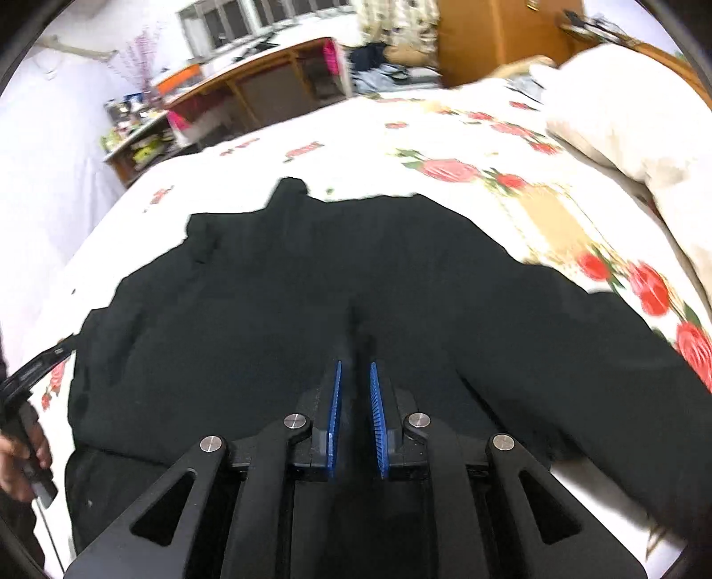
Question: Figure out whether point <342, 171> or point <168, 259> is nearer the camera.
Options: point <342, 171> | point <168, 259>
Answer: point <168, 259>

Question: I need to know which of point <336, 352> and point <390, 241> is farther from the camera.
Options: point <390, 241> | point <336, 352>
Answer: point <390, 241>

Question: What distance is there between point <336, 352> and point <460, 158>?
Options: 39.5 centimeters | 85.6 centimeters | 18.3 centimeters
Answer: 39.5 centimeters

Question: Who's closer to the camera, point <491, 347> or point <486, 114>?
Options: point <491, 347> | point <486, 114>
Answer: point <491, 347>

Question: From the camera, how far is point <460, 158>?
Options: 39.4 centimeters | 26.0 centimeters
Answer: 39.4 centimeters

